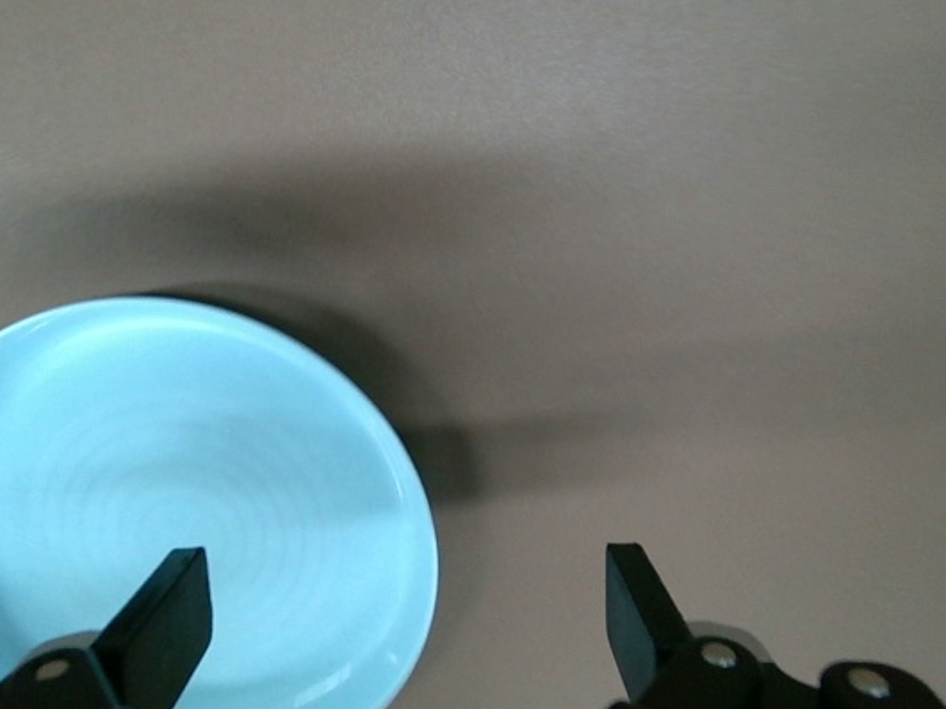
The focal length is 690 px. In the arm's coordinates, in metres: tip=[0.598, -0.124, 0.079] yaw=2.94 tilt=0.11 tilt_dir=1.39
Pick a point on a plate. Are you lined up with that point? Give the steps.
Plate: pixel (114, 431)
Where the gripper would land: (420, 423)
Error right in the image ~ -0.108 m
Error up in the image ~ 0.000 m
Image right, in the arm's axes = (cos(yaw), sin(yaw)) = (cos(2.94), sin(2.94)) = (-0.980, 0.200)
Image up, in the arm's axes = (-sin(yaw), cos(yaw)) = (-0.200, -0.980)
Move = error right * image right + error up * image up = -0.108 * (-0.980, 0.200) + 0.000 * (-0.200, -0.980) = (0.106, -0.022) m
Goal = tip + move = (0.598, -0.124) + (0.106, -0.022) = (0.704, -0.146) m
Distance to move = sqrt(0.106**2 + (-0.022)**2) = 0.108 m
Lined up (within 0.02 m)? 0.108 >= 0.02, so no
